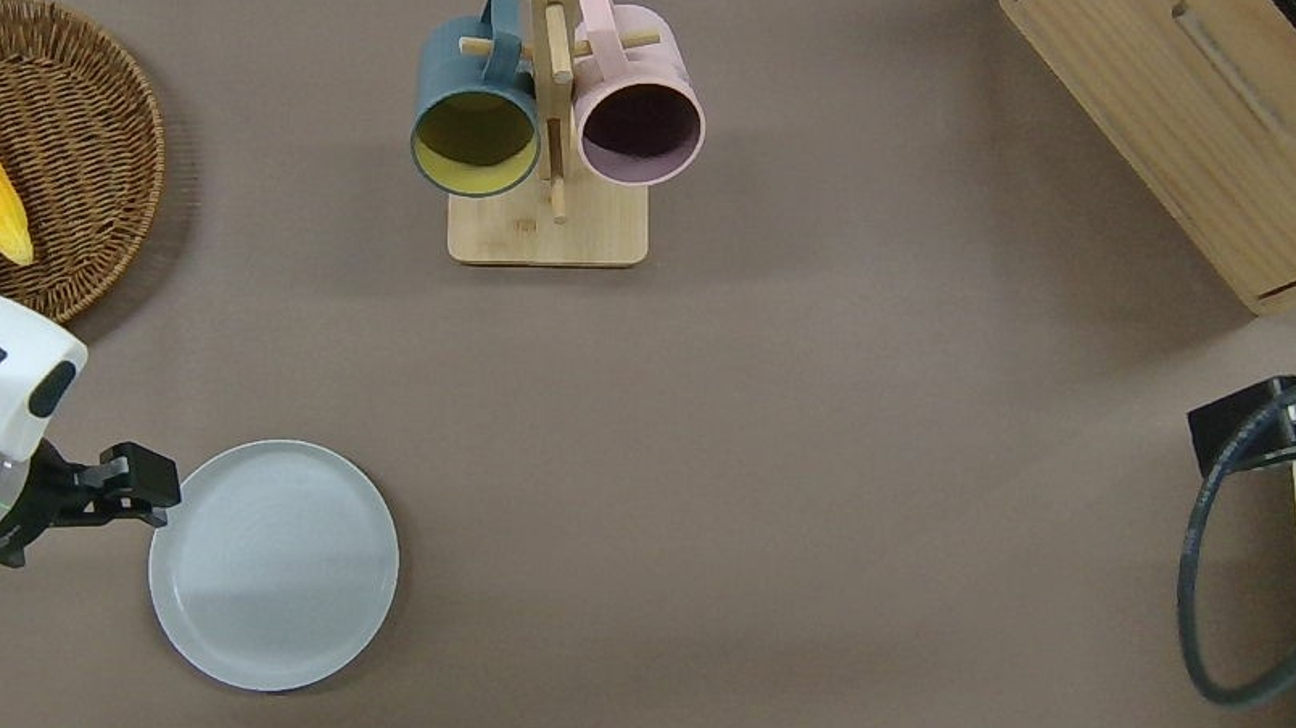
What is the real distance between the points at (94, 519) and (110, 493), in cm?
2.0
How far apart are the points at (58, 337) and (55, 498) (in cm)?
9.7
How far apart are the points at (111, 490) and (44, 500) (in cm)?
7.5
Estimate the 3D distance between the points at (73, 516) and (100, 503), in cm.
2.5
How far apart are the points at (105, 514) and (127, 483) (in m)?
0.044
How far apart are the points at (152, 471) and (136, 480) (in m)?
0.024
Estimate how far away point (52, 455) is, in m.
0.605
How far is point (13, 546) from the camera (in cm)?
59.1
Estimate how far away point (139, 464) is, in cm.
64.2
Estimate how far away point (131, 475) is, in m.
0.630
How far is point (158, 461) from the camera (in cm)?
66.7
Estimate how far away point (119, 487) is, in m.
0.629
